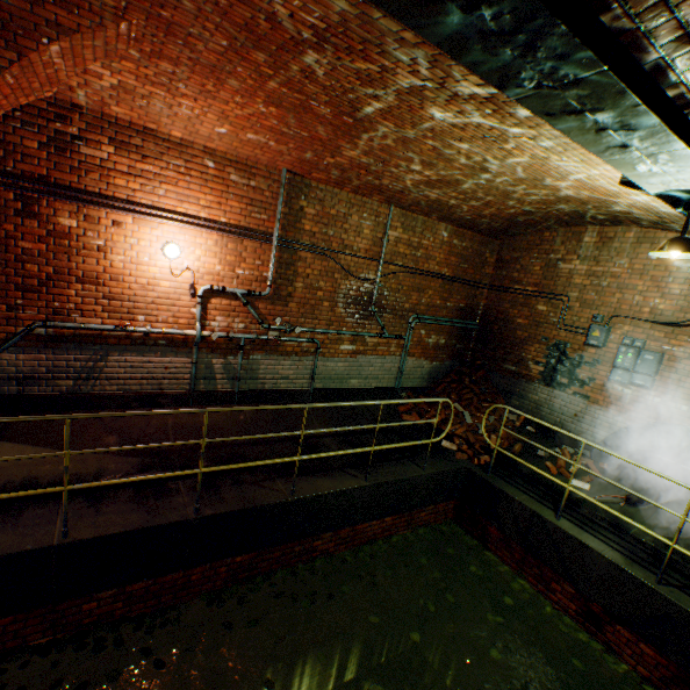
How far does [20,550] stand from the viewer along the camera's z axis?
3389 mm

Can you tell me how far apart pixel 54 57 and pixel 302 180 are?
3.41 metres

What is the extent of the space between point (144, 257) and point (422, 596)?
8005 mm

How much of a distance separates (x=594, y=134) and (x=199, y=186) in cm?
488

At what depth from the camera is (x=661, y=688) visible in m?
4.43

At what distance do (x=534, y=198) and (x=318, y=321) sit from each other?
4229 millimetres

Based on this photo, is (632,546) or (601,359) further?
(601,359)

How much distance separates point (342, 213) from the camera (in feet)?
22.4

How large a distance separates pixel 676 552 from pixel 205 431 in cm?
650

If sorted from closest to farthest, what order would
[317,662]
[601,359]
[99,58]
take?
1. [99,58]
2. [317,662]
3. [601,359]

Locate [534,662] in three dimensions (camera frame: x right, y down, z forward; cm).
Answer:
(295, 494, 568)

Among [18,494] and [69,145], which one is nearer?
[18,494]

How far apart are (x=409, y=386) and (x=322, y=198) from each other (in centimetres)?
466

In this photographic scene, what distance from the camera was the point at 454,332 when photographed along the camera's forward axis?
30.4 ft

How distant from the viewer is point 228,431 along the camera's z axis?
5993mm

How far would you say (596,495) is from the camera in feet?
20.6

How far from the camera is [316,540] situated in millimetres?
5449

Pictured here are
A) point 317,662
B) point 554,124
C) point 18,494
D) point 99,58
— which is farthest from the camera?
point 317,662

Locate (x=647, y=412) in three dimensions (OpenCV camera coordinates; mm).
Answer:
(5282, 1197, 6552)

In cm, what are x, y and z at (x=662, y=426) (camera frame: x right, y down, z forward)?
(526, 137, 621)

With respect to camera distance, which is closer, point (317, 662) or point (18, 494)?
point (18, 494)

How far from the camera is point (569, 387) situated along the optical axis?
25.1 feet

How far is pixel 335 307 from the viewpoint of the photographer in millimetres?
7249
